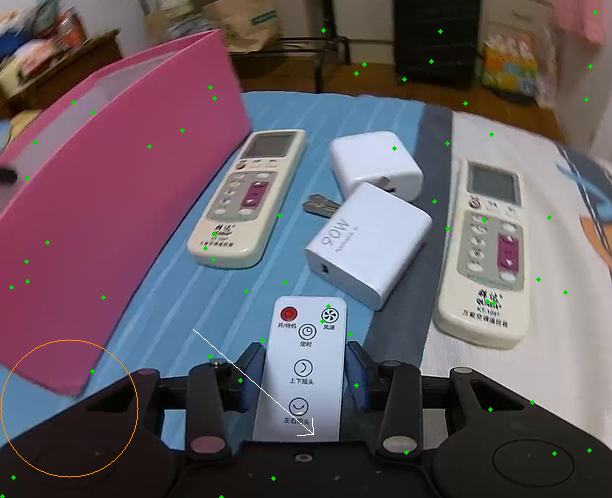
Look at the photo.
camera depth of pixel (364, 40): 1320 mm
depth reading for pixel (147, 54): 258 mm
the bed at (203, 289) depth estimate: 195 mm
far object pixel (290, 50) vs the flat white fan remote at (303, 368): Pixel (290, 50)
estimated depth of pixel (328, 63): 1436 mm
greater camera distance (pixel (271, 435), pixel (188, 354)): Pixel (188, 354)
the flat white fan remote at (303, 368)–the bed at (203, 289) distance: 98 mm
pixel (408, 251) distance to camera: 159 mm
